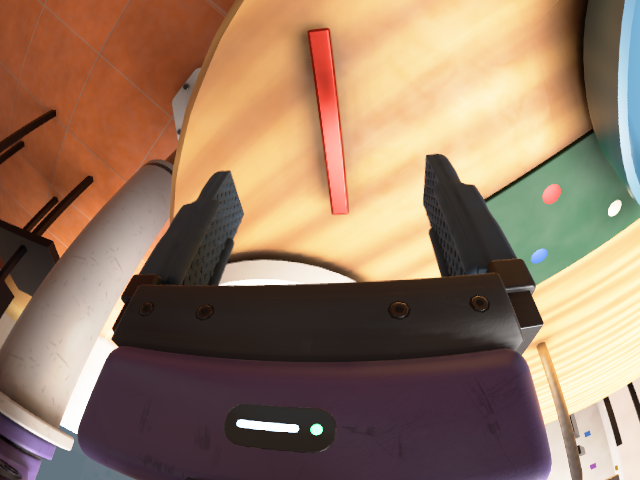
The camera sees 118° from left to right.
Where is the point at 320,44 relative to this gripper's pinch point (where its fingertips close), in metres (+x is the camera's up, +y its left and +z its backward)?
(0.091, 0.004, -0.010)

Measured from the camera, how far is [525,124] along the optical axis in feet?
0.648

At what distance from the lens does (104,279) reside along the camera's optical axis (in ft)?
1.184

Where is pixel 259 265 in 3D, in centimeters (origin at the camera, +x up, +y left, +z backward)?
(-2.5, 5.8, -29.3)

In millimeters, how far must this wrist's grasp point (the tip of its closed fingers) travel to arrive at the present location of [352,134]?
89

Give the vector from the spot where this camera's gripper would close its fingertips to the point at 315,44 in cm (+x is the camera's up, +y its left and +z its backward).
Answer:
(9.1, 0.7, -1.0)

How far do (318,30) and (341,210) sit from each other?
134 mm

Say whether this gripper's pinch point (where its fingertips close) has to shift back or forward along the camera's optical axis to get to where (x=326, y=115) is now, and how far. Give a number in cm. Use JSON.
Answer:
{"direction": "forward", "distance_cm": 4.1}

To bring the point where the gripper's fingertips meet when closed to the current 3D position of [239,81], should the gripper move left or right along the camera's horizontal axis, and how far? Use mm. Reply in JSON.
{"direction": "left", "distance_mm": 62}

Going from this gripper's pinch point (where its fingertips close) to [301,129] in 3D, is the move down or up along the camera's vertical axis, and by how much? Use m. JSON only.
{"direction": "up", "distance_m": 0.055}

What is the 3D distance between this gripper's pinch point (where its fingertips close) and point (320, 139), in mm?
88

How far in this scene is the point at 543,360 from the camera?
1.257 ft

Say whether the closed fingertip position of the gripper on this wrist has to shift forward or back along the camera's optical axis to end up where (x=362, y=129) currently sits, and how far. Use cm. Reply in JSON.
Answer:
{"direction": "forward", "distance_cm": 6.6}

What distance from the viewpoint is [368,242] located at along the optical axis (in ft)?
0.943

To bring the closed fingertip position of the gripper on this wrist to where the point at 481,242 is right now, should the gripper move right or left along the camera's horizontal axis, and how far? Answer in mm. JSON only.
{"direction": "right", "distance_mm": 45}

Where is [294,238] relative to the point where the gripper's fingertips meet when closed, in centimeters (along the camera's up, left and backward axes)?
(-2.6, 2.8, -13.9)

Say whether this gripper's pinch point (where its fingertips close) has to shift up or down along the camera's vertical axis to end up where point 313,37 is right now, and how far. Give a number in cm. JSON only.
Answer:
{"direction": "up", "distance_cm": 9.4}

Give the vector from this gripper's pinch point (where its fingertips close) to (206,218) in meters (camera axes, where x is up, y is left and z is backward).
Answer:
(-0.019, 0.050, 0.033)
